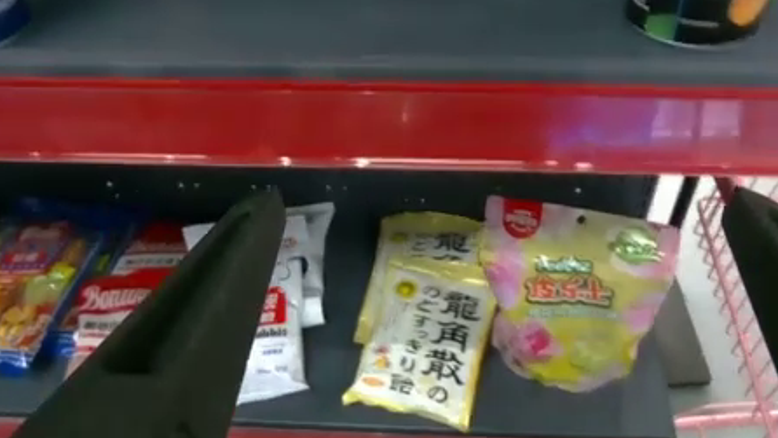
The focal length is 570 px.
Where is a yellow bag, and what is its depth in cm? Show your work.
Location: (421, 355)
Endpoints: (405, 412), (439, 262)
Span in pixels = sqrt((439 - 405)^2 + (412 - 262)^2) = 154 px
Actual span: about 18.1 cm
Depth = focal length * actual span / span in pixels = 570 * 18.1 / 154 = 67.0 cm
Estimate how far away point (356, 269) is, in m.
0.728
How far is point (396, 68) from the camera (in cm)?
25.1
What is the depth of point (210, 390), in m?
0.090
